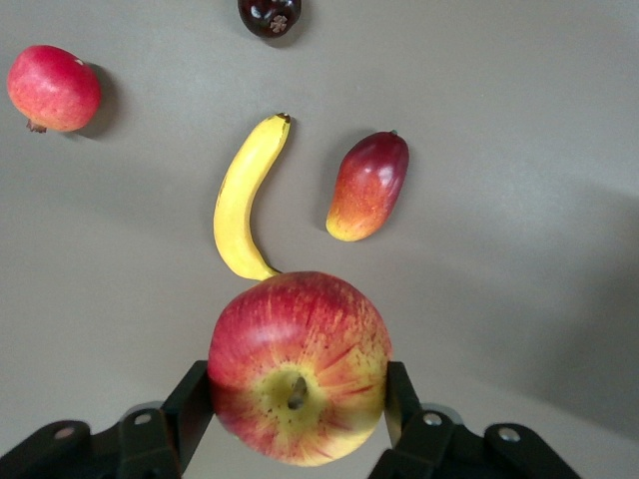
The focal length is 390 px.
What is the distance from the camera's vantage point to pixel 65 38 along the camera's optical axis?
415 mm

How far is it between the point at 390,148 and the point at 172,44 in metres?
0.260

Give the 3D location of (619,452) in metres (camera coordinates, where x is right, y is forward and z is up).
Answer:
(0.384, 0.499, -0.271)

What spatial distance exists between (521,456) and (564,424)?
20.08 inches

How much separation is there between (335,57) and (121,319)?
1.341 ft

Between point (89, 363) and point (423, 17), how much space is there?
0.580 metres

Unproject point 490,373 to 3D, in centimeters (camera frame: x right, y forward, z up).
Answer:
(21.0, 48.1, -16.3)

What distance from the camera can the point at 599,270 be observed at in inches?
17.48

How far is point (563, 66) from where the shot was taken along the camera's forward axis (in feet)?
1.299

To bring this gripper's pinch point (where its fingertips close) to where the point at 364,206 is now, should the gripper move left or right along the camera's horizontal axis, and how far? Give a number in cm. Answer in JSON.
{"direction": "right", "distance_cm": 5.2}

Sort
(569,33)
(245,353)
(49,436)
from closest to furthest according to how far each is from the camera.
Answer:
1. (49,436)
2. (245,353)
3. (569,33)

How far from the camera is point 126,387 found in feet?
1.688

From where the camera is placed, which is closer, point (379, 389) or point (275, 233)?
point (379, 389)

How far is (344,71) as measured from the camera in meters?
0.408

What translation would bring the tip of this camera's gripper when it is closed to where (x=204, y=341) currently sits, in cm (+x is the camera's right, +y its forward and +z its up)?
(-14.1, 32.8, -6.3)

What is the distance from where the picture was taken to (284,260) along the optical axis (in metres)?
0.461

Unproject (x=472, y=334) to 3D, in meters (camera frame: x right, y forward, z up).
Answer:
(0.183, 0.470, -0.111)

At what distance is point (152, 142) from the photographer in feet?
1.432

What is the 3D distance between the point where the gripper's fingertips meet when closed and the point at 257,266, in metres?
0.283

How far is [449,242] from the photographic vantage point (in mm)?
445

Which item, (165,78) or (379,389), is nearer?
(379,389)

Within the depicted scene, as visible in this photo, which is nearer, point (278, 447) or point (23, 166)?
point (278, 447)

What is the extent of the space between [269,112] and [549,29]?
30.0cm

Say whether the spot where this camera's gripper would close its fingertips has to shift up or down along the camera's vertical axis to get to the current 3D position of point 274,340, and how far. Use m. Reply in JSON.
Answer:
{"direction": "up", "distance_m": 0.030}

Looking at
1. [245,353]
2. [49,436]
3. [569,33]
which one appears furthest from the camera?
[569,33]

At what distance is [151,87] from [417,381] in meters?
0.470

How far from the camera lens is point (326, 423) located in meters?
0.131
